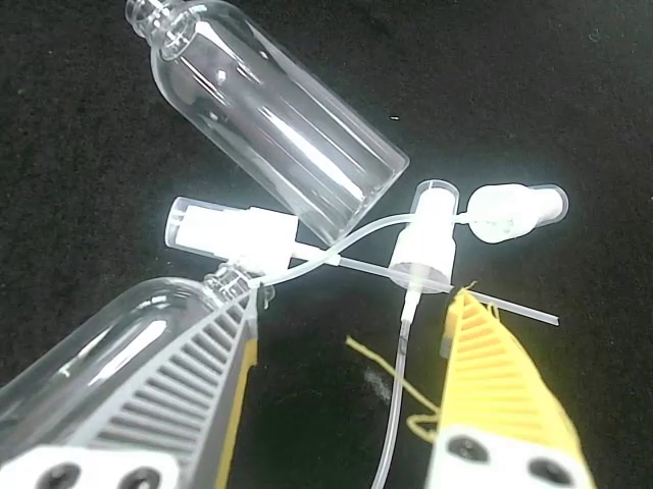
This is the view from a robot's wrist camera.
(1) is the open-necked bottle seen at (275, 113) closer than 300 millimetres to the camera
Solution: Yes.
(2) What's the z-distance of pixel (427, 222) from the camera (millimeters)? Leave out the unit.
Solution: 180
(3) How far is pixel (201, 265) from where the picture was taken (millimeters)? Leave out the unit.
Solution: 169
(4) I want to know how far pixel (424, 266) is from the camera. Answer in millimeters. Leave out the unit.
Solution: 170
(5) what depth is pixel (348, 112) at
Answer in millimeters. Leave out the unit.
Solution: 171
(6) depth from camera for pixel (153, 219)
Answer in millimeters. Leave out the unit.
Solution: 172
